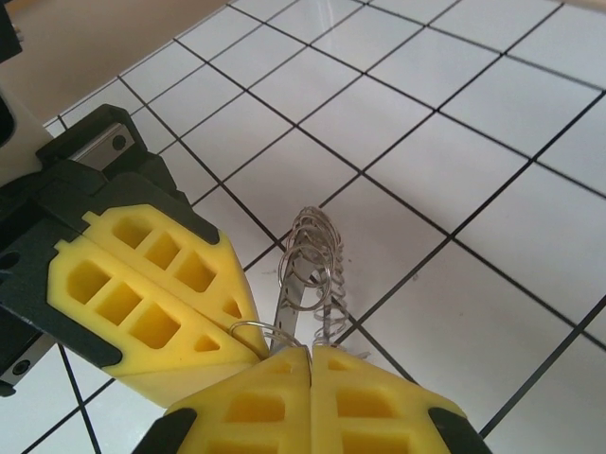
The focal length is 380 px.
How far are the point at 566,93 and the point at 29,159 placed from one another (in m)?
0.403

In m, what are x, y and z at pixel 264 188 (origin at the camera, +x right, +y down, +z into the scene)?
(-0.037, -0.041, 0.360)

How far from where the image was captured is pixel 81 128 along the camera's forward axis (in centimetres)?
13.6

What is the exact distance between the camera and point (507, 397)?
22.6cm

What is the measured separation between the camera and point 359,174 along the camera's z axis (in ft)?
1.123

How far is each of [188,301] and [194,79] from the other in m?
0.453

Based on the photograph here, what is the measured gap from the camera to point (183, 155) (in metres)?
0.415

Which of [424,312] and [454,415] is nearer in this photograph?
[454,415]

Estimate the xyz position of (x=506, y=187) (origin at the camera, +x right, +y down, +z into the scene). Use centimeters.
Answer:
(16.4, -3.5, 30.0)

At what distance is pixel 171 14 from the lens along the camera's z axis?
0.600 metres

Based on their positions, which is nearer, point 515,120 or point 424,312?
point 424,312

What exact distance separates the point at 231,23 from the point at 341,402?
0.590m

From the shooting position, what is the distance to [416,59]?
40.6cm

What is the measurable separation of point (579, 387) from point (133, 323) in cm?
25.1

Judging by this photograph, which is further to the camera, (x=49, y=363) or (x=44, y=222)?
(x=49, y=363)

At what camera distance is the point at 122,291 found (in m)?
0.105

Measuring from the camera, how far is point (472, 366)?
0.786ft
